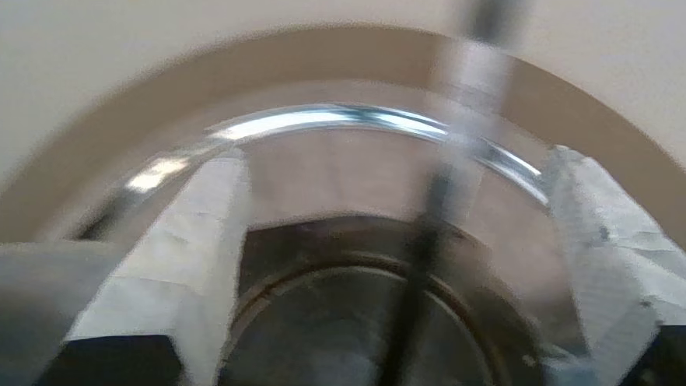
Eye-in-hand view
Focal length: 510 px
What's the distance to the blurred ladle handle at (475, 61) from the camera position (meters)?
Roughly 0.222 m from the viewpoint.

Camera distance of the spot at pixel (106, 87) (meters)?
Looks like 0.229 m.

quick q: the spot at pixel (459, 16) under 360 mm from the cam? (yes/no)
Yes.

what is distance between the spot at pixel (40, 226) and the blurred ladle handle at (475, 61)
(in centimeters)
Just about 19.3 cm.

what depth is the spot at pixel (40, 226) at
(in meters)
Roughly 0.202 m from the viewpoint.

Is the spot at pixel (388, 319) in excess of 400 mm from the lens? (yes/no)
No.

